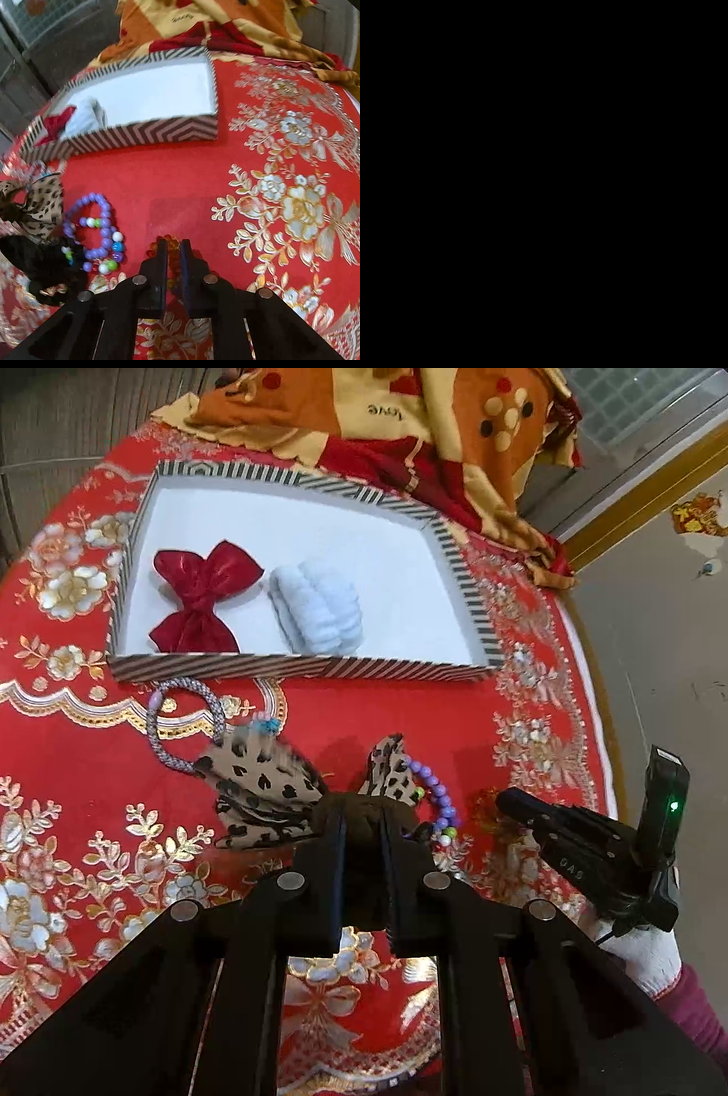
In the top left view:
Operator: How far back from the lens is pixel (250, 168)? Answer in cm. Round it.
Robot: Pixel (250, 168) sits about 16 centimeters away.
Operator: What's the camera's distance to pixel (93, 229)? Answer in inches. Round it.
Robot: About 6 inches.
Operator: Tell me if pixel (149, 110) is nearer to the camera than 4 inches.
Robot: no
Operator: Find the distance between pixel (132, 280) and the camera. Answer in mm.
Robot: It's about 70 millimeters away.
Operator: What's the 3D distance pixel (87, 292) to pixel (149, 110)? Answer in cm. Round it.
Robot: Approximately 23 centimeters.
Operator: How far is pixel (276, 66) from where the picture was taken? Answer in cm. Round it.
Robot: 27 centimeters or so.
